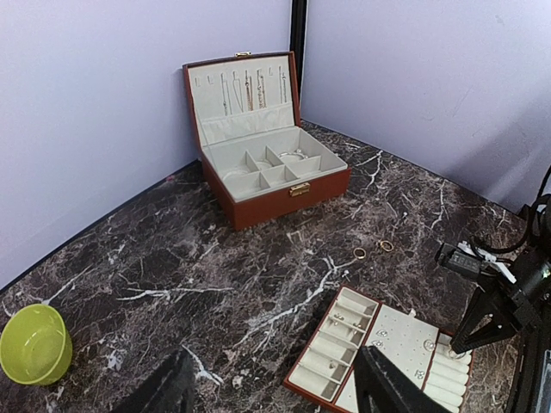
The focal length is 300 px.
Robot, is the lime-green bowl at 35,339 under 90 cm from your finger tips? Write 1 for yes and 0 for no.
1
